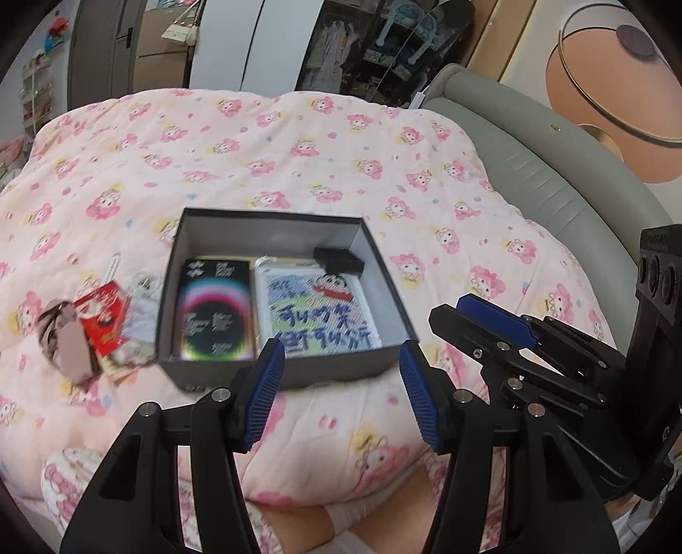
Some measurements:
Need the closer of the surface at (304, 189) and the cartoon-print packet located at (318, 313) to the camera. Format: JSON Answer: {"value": "cartoon-print packet located at (318, 313)"}
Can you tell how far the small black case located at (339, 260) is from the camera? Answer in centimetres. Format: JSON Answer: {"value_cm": 42.0}
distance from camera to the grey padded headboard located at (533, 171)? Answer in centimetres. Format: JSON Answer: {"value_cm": 65.8}
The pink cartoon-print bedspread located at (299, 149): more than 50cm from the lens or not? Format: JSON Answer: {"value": true}
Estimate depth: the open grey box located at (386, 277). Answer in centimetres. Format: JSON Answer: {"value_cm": 37.4}
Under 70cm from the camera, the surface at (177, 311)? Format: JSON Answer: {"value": true}
